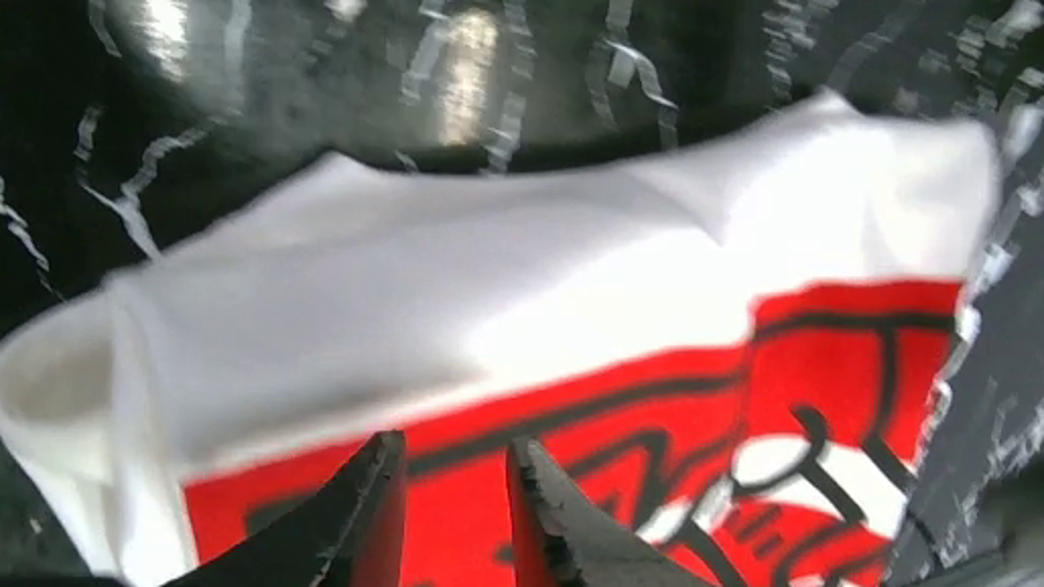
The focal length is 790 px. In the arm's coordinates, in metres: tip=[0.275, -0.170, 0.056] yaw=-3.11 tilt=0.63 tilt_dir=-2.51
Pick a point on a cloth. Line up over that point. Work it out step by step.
Cloth: at (718, 319)
Going straight down, the gripper lands at: (415, 416)
Offset right in the picture ≈ 0.084 m
Offset up in the picture ≈ 0.001 m
Picture right, in the arm's axes = (cos(yaw), sin(yaw)) = (cos(-3.11), sin(-3.11)) = (-1.000, -0.032)
Picture up, in the arm's axes = (-sin(yaw), cos(yaw)) = (0.032, -1.000)
Move = offset right × picture right + offset up × picture up = 0.084 × (-1.000, -0.032) + 0.001 × (0.032, -1.000) = (-0.084, -0.004) m
New position = tip + move = (0.275, -0.170) + (-0.084, -0.004) = (0.191, -0.174) m
Distance to move = √((-0.084)² + (-0.004)²) = 0.084 m
Lined up before the move (within 0.02 m)? 0.084 ≥ 0.02, so no
